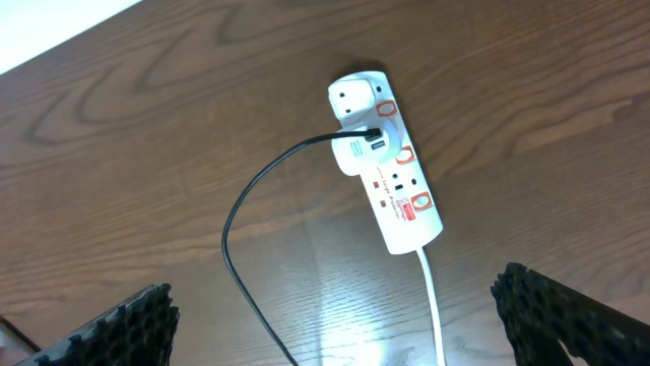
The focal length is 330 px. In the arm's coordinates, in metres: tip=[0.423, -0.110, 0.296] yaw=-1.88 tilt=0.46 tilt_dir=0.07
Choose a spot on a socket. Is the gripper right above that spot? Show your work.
Socket: at (391, 174)
Going straight down, the gripper lands at: (369, 210)
Error right in the image ~ 0.025 m
Error up in the image ~ 0.043 m
Image right, in the arm's axes = (cos(yaw), sin(yaw)) = (cos(-1.88), sin(-1.88)) = (-0.304, -0.953)
Image up, in the arm's axes = (-sin(yaw), cos(yaw)) = (0.953, -0.304)
Move = error right * image right + error up * image up = 0.025 * (-0.304, -0.953) + 0.043 * (0.953, -0.304) = (0.033, -0.037) m
Goal = tip + move = (0.423, -0.110) + (0.033, -0.037) = (0.456, -0.147) m
Distance to move = sqrt(0.033**2 + (-0.037)**2) = 0.050 m
Lined up (within 0.02 m)? 0.050 >= 0.02, so no
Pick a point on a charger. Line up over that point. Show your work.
Charger: at (225, 242)
Going straight down, the gripper lands at: (369, 210)
Error right in the image ~ -0.185 m
Error up in the image ~ -0.044 m
Image right, in the arm's axes = (cos(yaw), sin(yaw)) = (cos(-1.88), sin(-1.88)) = (-0.304, -0.953)
Image up, in the arm's axes = (-sin(yaw), cos(yaw)) = (0.953, -0.304)
Move = error right * image right + error up * image up = -0.185 * (-0.304, -0.953) + (-0.044) * (0.953, -0.304) = (0.014, 0.190) m
Goal = tip + move = (0.423, -0.110) + (0.014, 0.190) = (0.437, 0.080) m
Distance to move = sqrt(0.014**2 + 0.190**2) = 0.191 m
Lined up before the move (within 0.02 m)? 0.191 >= 0.02, so no
